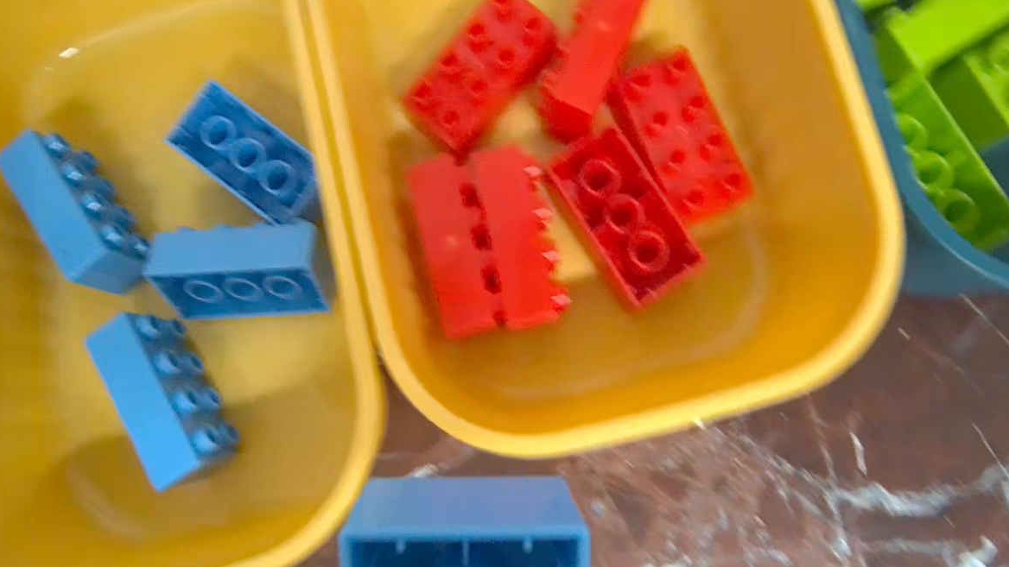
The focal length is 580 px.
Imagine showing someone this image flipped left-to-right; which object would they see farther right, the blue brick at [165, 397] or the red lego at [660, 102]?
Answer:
The blue brick
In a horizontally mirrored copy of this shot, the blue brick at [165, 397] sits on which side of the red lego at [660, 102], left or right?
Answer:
Right
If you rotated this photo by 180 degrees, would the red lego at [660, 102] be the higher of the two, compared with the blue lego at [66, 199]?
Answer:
No
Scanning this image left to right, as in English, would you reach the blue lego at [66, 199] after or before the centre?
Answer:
Before
